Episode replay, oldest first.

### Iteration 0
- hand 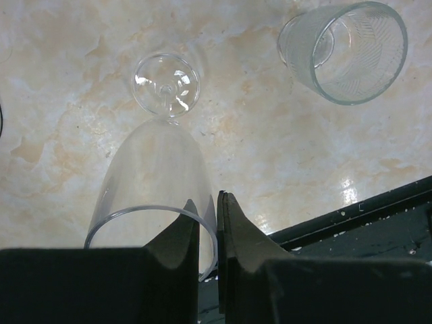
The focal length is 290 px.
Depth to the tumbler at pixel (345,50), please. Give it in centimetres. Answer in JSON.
{"value_cm": 30.6}
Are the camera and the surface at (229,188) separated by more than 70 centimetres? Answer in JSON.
{"value": false}

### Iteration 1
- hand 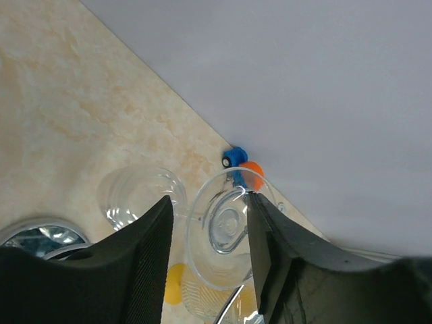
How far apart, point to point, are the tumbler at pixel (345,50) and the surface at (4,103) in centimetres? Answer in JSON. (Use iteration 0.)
{"value_cm": 36.8}
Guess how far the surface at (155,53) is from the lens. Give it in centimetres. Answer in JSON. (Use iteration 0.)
{"value_cm": 29.6}

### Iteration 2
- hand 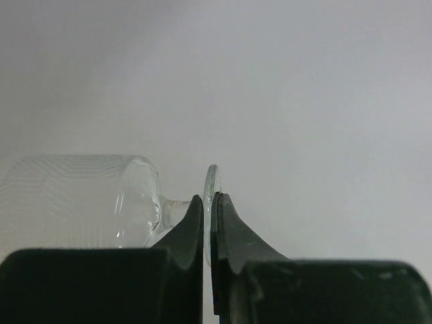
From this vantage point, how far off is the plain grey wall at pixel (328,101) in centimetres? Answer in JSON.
{"value_cm": 36.6}
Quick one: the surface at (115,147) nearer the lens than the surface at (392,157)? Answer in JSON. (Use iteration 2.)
{"value": true}
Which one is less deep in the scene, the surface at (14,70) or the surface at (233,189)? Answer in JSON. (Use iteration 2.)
{"value": "surface at (14,70)"}
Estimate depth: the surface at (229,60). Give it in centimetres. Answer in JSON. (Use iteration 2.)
{"value_cm": 32.3}
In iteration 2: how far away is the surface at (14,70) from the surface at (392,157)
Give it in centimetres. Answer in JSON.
{"value_cm": 48.8}
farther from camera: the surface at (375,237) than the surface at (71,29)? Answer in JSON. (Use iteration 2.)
{"value": true}
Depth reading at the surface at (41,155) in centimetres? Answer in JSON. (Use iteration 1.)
{"value_cm": 39.9}
